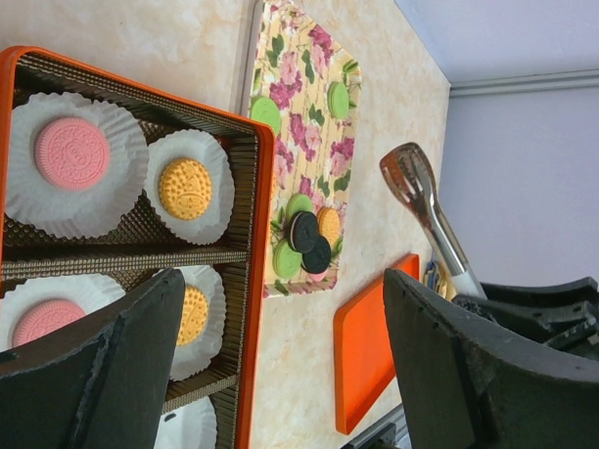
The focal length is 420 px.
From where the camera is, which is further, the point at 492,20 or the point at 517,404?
the point at 492,20

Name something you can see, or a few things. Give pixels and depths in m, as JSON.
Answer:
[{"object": "white paper liners", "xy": [22, 145], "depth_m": 0.230}]

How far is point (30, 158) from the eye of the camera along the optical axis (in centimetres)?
23.5

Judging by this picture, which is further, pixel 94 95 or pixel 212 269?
pixel 212 269

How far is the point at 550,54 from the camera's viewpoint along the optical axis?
828mm

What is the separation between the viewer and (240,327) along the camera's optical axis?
0.35m

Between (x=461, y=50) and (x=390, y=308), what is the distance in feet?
2.80

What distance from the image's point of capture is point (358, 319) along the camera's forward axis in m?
0.65

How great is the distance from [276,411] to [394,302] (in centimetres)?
41.3

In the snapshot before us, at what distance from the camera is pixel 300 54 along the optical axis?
460 millimetres

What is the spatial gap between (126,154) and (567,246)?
2.963 ft

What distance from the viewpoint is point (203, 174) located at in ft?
1.11

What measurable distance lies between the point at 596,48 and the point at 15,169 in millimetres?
946

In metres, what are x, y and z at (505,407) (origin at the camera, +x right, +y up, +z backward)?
(0.033, -0.029, -0.069)

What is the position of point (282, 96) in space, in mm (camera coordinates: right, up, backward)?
(-18, 133, -439)

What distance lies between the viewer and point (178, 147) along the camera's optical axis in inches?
12.64

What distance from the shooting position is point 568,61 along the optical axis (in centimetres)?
85.2

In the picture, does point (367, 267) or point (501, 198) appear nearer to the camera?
point (367, 267)
